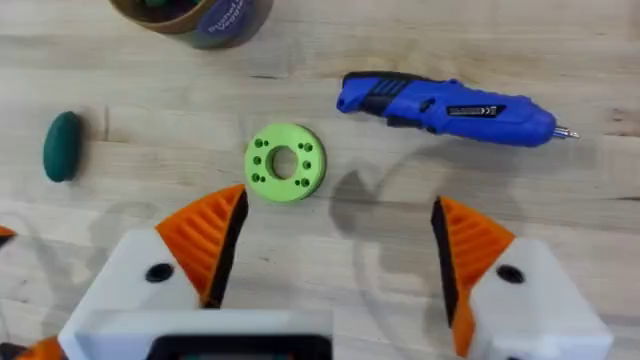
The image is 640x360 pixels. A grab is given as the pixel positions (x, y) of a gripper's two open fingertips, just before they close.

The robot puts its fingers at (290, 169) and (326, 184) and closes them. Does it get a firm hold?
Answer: Yes

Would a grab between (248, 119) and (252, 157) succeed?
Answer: No

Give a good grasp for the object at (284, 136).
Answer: [[287, 161], [291, 115]]

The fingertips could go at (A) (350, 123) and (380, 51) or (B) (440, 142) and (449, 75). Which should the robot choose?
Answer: B

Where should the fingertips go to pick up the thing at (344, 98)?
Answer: [[431, 146], [446, 70]]

